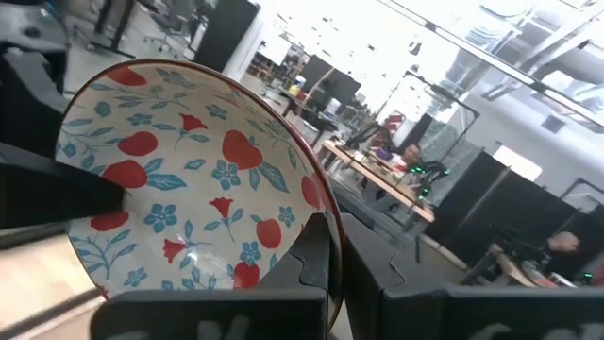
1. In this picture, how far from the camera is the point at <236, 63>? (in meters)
around 4.857m
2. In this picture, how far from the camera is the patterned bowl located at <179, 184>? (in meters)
around 0.140m
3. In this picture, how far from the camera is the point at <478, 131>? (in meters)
around 3.765m
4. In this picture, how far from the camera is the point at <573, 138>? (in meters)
around 3.421m
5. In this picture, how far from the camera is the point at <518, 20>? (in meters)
around 3.186m
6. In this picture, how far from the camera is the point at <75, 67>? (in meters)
around 3.147m
